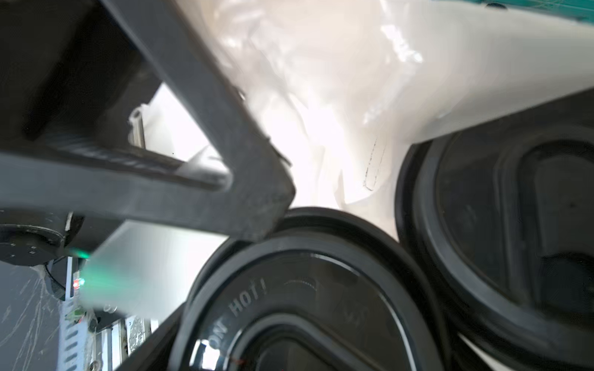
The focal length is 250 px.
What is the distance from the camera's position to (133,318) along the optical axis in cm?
28.3

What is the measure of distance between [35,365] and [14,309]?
0.231 ft

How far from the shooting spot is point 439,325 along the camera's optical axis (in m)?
0.068

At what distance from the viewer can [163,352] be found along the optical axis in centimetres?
7.0

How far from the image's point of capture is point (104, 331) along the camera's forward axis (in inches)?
11.21

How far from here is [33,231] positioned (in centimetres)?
21.9

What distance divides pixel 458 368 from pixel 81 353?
37.0 centimetres

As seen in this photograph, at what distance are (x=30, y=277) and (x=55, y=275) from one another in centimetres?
2.5

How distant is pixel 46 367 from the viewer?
0.279 metres

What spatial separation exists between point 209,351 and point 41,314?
367 mm

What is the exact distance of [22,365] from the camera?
28.1 centimetres

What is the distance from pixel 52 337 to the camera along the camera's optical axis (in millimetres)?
290

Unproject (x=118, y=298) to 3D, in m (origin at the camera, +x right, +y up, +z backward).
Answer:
(-0.201, -0.118, -0.290)

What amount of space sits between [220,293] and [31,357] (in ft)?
1.204

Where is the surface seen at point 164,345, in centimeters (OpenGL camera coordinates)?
(-3.7, -4.1, -7.1)

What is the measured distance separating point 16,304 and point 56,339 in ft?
0.231

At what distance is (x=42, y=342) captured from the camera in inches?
11.34

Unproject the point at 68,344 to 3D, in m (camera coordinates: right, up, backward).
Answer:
(-0.252, -0.163, -0.287)
